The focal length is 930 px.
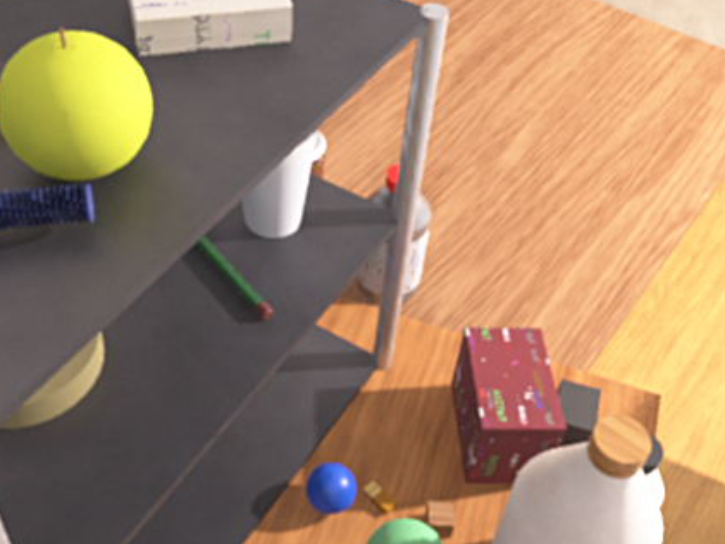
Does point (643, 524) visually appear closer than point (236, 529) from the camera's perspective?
Yes

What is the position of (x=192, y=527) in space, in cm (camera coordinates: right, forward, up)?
(-14.2, 77.5, -21.3)

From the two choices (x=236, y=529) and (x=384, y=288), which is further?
(x=384, y=288)

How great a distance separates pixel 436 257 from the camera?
40.33 inches

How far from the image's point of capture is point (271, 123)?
534 millimetres

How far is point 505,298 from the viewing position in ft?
3.250

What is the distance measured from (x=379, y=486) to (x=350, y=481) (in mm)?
49

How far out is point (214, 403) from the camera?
2.066 feet

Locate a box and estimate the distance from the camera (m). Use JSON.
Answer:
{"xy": [503, 401], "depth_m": 0.790}

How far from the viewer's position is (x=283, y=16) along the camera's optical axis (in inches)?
22.74

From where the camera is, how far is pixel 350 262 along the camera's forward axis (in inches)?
28.75

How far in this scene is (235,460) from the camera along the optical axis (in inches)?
32.34

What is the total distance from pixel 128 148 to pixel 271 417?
437 millimetres

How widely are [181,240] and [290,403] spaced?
42.7 centimetres

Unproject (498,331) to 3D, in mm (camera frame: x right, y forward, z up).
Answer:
(122, 843, -53)

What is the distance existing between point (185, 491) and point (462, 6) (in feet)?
2.914

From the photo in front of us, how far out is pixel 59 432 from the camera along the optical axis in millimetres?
604
